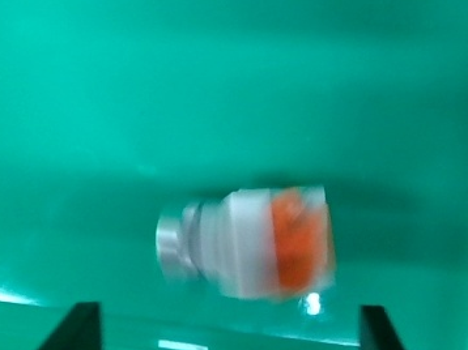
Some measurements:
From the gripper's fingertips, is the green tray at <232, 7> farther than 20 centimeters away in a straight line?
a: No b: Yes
a

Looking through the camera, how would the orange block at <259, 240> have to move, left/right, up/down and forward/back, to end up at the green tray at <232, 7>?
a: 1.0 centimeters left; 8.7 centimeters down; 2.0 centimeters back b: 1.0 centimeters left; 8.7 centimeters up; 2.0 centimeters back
b

